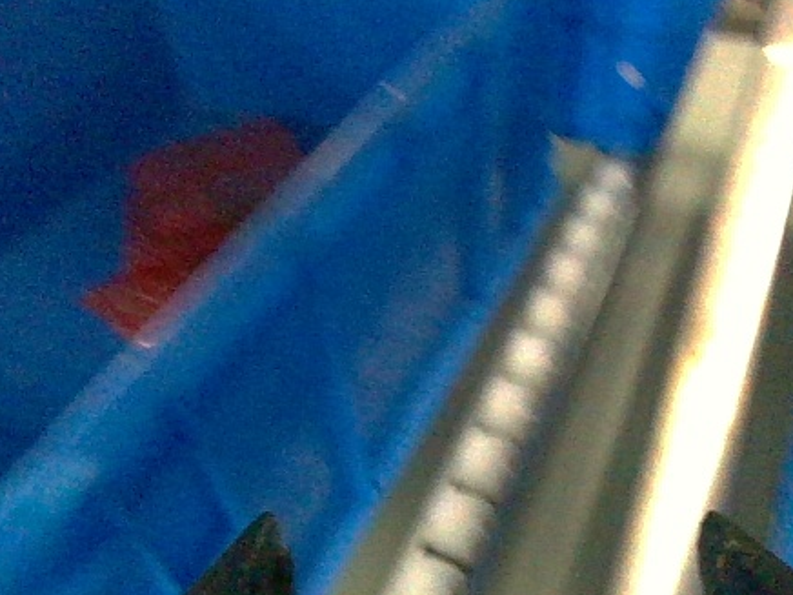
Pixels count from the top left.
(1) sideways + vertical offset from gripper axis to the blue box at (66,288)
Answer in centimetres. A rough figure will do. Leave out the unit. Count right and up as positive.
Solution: -23, -11
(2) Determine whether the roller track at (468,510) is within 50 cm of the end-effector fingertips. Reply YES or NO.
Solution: YES
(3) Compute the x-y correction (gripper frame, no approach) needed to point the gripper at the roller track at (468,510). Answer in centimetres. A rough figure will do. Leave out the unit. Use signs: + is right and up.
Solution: 1, -16
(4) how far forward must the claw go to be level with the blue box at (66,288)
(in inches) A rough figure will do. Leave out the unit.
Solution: 14
